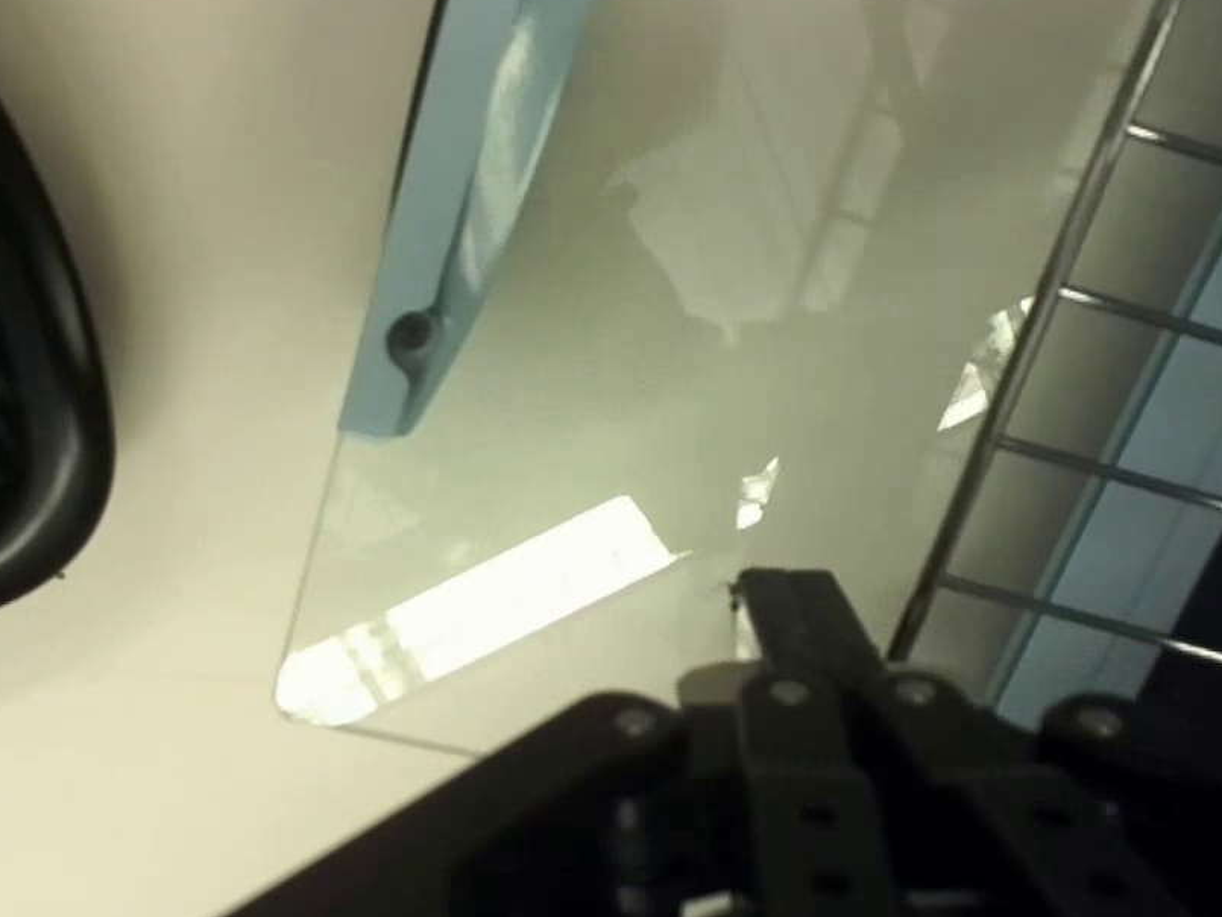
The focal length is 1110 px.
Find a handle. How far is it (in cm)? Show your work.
Position in the image: (507, 31)
Endpoints: (401, 174), (520, 204)
Apparent span = √((520 - 401)² + (204 - 174)²) = 123 px
Actual span ≈ 1.9 cm
Depth = focal length × actual span / apparent span = 1110 × 1.9 / 123 = 17.1 cm
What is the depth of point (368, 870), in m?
0.097
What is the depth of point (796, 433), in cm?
23.6
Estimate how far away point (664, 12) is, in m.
0.204
